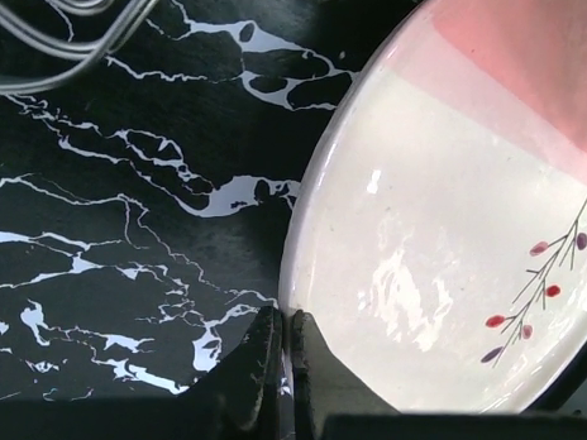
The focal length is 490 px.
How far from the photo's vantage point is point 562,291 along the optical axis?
23.4 centimetres

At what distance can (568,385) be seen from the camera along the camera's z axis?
0.948 feet

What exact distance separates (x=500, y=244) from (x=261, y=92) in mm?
113

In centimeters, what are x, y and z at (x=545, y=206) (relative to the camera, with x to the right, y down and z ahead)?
(10.6, -0.5, 20.6)

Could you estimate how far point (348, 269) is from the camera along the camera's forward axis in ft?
0.505

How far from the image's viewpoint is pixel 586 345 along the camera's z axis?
27.7 centimetres

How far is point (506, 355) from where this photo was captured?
0.231 m

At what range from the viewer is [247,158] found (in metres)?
0.205

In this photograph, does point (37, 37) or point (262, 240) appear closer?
point (37, 37)

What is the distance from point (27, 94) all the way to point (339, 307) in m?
0.136

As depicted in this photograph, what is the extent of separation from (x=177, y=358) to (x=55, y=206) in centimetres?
9.0

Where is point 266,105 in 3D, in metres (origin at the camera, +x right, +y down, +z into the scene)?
(-0.011, -0.045, 0.199)

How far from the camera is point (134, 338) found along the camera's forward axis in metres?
0.226

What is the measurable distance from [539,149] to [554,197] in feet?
0.090

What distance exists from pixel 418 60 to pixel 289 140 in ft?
0.247

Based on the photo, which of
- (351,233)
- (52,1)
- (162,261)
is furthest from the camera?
(162,261)

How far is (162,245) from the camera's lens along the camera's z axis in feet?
0.696

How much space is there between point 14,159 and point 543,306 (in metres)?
0.238

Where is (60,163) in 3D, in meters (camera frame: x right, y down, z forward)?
(-0.090, -0.022, 0.193)

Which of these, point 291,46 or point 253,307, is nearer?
point 291,46

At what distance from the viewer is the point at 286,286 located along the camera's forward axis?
0.456ft

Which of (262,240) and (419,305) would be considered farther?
(262,240)

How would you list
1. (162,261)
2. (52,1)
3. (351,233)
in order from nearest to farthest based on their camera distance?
(351,233) < (52,1) < (162,261)
